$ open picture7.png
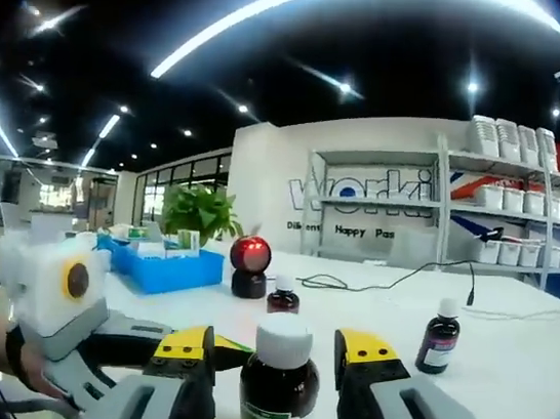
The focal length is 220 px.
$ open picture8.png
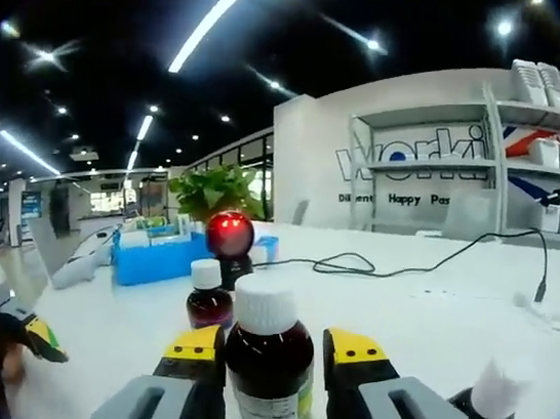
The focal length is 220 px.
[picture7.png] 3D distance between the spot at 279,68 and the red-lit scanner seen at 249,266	9 feet
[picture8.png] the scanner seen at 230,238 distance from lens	1 foot
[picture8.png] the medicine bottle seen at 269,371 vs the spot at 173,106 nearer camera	The medicine bottle seen at 269,371
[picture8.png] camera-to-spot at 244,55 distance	8 feet
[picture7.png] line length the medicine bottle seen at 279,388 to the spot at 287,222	10 feet
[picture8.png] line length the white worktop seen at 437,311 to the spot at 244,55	10 feet
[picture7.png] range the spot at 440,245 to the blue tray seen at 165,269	7 feet
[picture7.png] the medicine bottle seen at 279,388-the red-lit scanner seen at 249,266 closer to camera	The medicine bottle
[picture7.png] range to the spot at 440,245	5 feet
